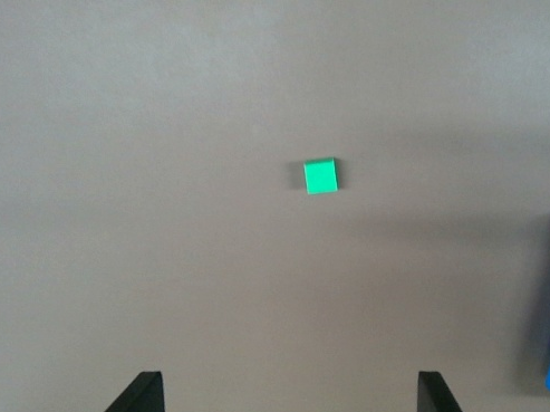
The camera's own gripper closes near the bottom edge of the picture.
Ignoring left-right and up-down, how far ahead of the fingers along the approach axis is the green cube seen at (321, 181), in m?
0.339 metres
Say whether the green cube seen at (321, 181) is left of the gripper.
No
